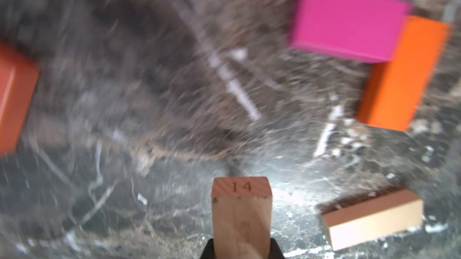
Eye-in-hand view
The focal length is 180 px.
The breadth of the orange block at x=399, y=80 is about 3.2 centimetres.
From the magenta block at x=350, y=26 to the orange block at x=399, y=80 it is 4.6 centimetres.
Based on the photo, the length of the plain tan block at x=355, y=225 is estimated at 7.7 centimetres.
The image puts the orange block at x=399, y=80 at a depth of 11.0 centimetres.
